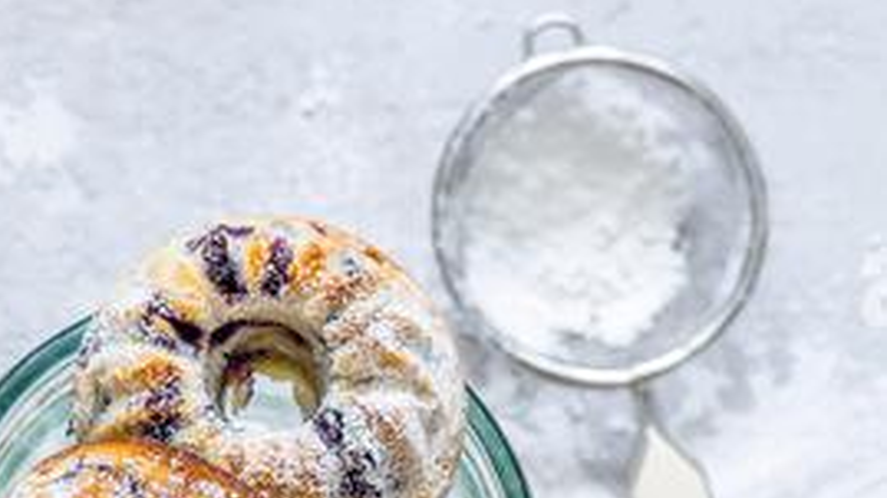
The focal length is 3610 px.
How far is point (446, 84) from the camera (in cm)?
75.2
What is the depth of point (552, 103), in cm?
75.1
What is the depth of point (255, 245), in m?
0.615
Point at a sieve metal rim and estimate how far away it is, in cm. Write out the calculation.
Location: (496, 107)
Endpoints: (509, 70), (694, 354)
Size in the image = sqrt((694 - 509)^2 + (354 - 70)^2) = 339 px
Physical size: about 7.0 cm
Distance = focal length * physical size / size in the image = 3610 * 7.0 / 339 = 74.5 cm
